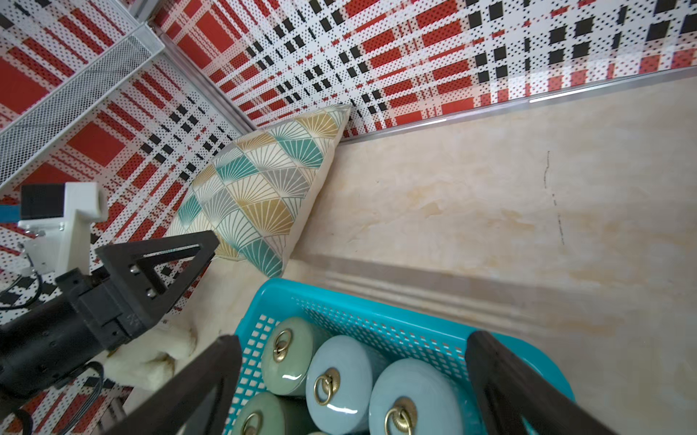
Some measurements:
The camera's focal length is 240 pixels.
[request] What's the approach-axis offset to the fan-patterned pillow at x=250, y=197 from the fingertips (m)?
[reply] Roughly 0.360m
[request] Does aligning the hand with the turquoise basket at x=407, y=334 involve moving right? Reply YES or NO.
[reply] YES
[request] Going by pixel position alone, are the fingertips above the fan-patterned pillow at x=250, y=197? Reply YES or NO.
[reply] NO
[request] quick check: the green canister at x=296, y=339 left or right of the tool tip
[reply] Left
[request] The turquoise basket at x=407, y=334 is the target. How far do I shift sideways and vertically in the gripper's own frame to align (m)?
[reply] 0.055m right; 0.119m down
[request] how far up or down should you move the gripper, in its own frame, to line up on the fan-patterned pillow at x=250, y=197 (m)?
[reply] 0.089m down
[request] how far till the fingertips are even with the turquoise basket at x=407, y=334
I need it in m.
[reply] Roughly 0.104m
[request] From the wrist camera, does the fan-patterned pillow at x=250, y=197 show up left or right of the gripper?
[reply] Left
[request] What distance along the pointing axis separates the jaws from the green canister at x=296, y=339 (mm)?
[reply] Roughly 140mm
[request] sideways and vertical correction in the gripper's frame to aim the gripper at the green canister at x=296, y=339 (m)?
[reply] 0.067m left; 0.172m down
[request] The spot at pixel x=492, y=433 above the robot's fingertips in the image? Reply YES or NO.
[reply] NO
